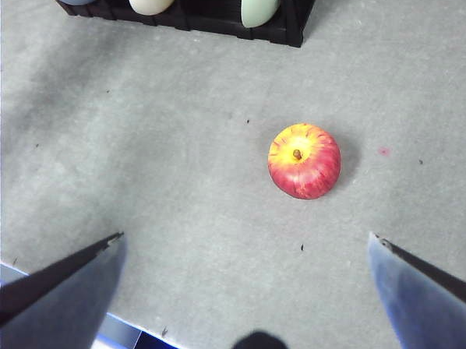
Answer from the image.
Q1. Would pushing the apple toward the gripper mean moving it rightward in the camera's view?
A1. no

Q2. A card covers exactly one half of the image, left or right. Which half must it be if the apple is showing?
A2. left

